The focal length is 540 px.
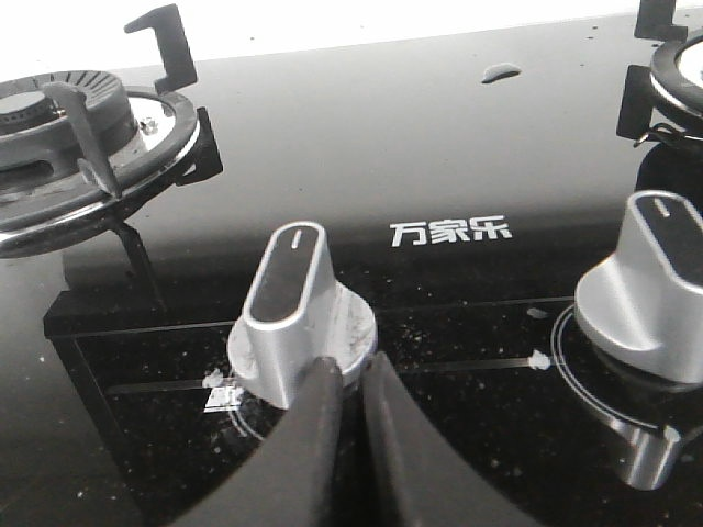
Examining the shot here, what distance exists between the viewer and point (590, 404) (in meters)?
0.147

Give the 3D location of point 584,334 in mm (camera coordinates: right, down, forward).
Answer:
(71, 28, 166)

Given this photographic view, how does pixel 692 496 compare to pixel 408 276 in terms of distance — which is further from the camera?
pixel 408 276

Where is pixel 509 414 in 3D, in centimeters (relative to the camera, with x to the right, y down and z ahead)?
(4.2, 4.7, 14.7)

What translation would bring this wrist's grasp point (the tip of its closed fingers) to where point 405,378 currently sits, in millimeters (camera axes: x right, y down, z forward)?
(16, 8, 45)

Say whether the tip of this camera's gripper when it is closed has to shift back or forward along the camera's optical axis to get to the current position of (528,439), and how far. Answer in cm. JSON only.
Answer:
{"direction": "forward", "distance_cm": 2.5}

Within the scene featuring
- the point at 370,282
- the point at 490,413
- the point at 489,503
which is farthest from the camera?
the point at 370,282

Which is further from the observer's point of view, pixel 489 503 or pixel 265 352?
pixel 265 352

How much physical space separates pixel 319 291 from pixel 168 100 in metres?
0.252

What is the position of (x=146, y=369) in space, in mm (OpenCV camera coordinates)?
(-67, 42, 177)

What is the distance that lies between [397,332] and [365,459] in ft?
0.272

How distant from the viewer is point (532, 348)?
16.5 cm

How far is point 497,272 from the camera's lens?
0.195 meters

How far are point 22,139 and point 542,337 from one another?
0.801 feet

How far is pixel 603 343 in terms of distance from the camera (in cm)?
14.6

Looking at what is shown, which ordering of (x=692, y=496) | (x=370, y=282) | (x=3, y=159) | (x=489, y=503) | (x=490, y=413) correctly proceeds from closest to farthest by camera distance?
(x=489, y=503), (x=692, y=496), (x=490, y=413), (x=370, y=282), (x=3, y=159)

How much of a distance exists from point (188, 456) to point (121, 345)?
0.058 meters

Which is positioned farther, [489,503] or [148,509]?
[148,509]

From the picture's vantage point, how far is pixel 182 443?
0.501ft

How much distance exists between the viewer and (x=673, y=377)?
13.7 cm

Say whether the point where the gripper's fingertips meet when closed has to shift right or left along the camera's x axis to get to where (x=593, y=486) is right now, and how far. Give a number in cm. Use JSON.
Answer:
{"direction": "right", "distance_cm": 5.7}

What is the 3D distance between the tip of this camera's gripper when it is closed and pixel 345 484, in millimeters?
18

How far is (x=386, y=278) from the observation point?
0.200 metres

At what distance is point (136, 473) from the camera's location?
0.146 metres

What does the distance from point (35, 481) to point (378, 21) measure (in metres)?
0.475

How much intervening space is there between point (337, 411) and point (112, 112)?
268mm

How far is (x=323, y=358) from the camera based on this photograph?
11.1 centimetres
